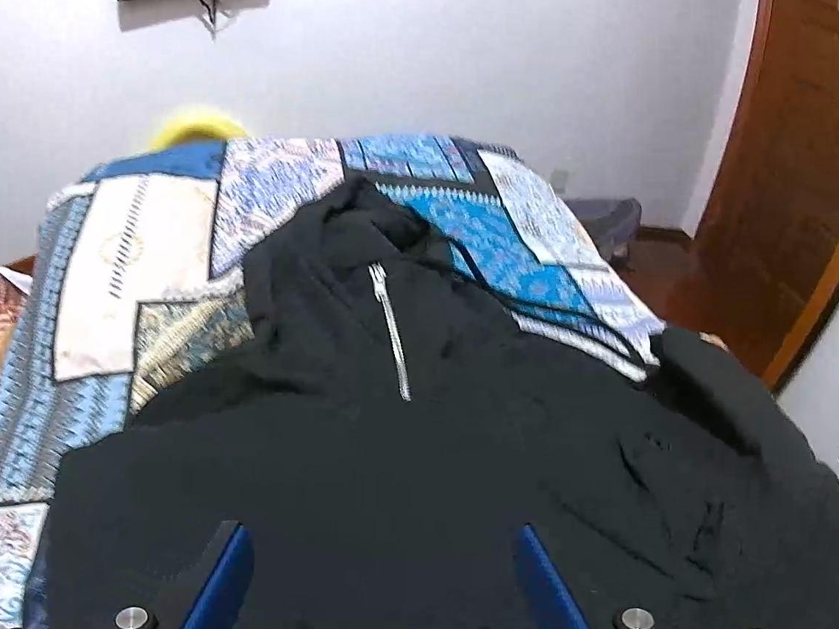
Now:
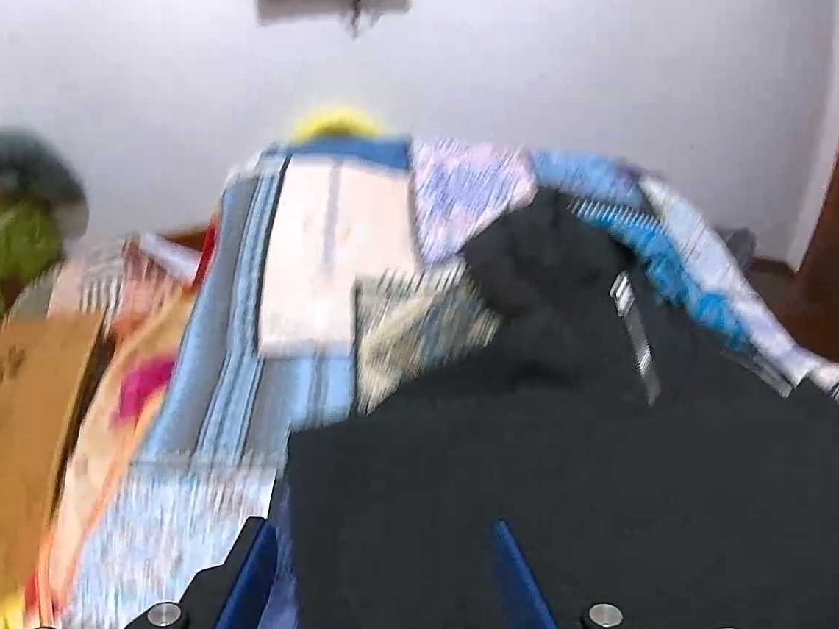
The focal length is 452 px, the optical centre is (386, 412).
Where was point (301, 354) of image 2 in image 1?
[87, 384]
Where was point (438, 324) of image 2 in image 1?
[209, 335]
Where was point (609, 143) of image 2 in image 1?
[482, 124]
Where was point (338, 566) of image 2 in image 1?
[71, 594]
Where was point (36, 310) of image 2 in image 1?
out of view
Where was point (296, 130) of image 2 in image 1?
[153, 140]
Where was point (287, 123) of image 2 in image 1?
[148, 133]
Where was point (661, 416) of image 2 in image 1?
[411, 422]
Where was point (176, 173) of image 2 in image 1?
[48, 190]
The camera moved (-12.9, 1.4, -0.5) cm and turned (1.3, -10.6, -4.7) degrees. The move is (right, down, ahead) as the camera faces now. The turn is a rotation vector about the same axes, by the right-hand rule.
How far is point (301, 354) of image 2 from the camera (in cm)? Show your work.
In image 1: (87, 384)
Lens distortion: too large to triangulate
Estimated depth ≈ 40.4 cm
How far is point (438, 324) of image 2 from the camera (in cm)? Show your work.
In image 1: (209, 335)
Lens distortion: too large to triangulate
Estimated depth ≈ 41.5 cm
